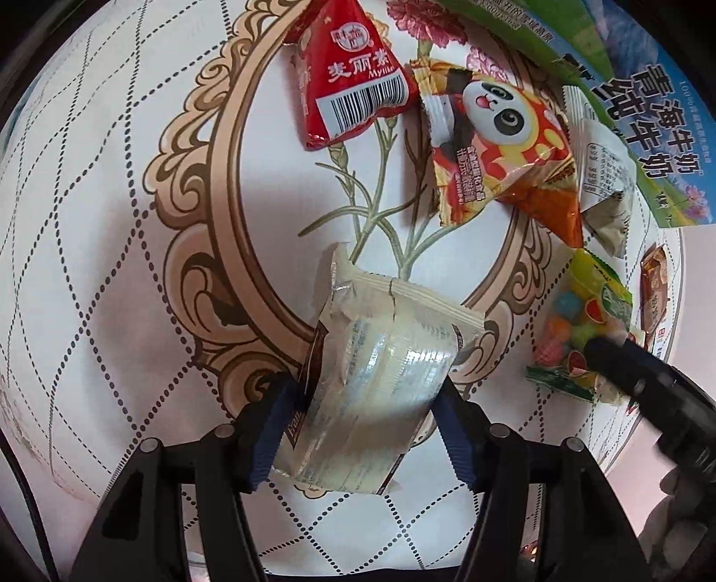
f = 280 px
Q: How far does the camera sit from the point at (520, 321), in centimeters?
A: 14.9
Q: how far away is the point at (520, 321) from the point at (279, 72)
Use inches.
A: 7.6
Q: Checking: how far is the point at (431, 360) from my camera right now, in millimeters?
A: 93
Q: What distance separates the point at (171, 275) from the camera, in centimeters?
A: 9.7
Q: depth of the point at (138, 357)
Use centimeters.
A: 9.6
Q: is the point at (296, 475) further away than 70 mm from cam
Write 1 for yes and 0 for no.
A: 1
